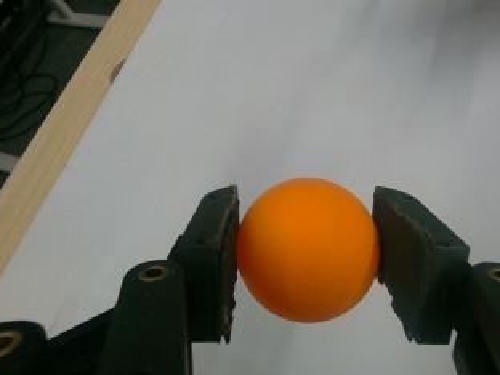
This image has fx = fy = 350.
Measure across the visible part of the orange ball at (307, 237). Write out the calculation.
Physical size ~ 3.4 cm
Edge pixels: (307, 178), (307, 321)
Size in pixels = 321 - 178 = 143 px
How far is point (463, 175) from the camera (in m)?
0.293
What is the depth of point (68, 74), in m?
1.490
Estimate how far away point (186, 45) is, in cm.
42.4
